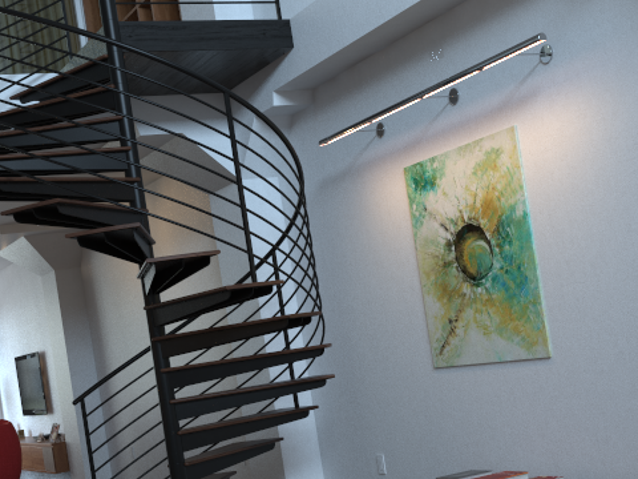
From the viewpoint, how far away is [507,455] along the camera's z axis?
6.42 meters

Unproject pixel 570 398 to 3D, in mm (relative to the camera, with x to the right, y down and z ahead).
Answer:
(1266, 799, 5903)

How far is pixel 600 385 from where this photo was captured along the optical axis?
18.7 ft

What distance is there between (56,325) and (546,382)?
8222mm

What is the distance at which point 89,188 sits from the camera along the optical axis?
6640 mm

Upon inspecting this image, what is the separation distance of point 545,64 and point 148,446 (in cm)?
715

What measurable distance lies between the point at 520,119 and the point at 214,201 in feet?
11.0

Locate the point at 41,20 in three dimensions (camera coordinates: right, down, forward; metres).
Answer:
(-1.40, -1.10, 6.03)

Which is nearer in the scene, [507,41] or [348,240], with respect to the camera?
[507,41]

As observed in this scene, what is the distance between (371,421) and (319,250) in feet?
4.06

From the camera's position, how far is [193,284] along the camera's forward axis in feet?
33.5

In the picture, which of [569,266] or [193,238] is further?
[193,238]

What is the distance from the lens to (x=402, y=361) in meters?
7.29

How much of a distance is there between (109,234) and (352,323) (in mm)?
2254

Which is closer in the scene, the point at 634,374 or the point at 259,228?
the point at 634,374

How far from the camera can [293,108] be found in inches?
317

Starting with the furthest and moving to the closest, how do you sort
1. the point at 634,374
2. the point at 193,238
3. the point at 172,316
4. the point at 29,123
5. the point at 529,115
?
the point at 193,238 → the point at 29,123 → the point at 172,316 → the point at 529,115 → the point at 634,374

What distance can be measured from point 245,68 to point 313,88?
47 centimetres

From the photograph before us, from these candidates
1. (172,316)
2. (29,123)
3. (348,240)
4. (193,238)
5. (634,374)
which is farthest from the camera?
(193,238)

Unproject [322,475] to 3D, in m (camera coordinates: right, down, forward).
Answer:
(0.02, 1.70, 8.38)

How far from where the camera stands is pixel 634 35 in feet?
17.5

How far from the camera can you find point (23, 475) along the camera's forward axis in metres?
16.7

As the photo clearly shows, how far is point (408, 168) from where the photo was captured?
701cm
